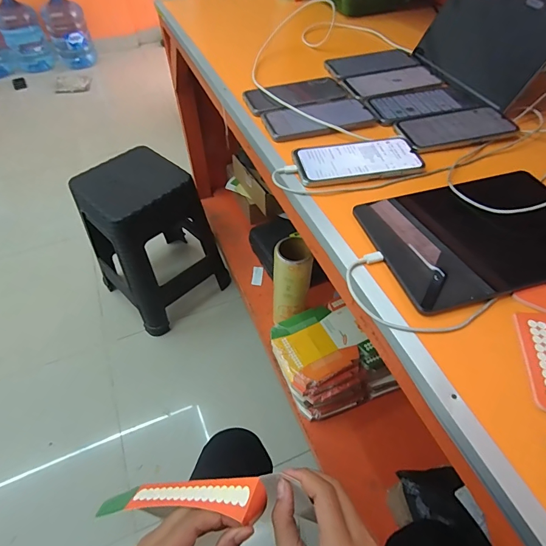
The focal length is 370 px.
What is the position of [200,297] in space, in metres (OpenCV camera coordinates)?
(-0.273, 0.093, 1.392)

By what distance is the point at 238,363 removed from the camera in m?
1.414

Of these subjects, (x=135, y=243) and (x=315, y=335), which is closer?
(x=315, y=335)

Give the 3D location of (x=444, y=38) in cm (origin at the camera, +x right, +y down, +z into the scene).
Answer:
(31.5, -43.1, 68.0)

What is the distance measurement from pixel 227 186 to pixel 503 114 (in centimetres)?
100.9

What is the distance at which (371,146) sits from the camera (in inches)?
20.92

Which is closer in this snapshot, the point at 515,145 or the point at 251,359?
the point at 515,145

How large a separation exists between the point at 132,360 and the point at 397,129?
1.228 meters

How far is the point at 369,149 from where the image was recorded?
527 mm

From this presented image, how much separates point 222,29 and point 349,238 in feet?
3.143

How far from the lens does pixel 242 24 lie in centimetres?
106.7

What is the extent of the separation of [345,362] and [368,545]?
2.078 ft

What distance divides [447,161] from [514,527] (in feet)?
1.405

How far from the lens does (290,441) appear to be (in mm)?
1299

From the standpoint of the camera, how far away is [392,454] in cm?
89.4

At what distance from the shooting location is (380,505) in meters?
0.834

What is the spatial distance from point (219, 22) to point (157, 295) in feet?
2.822

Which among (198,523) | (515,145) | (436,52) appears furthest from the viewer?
(436,52)

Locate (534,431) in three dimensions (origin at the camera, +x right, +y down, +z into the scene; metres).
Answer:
(0.209, 0.126, 0.295)

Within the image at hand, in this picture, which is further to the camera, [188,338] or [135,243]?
[188,338]

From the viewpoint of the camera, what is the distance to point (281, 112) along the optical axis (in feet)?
1.960

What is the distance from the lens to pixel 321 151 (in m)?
0.524

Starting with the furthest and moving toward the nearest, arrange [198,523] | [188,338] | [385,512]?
[188,338] > [385,512] > [198,523]
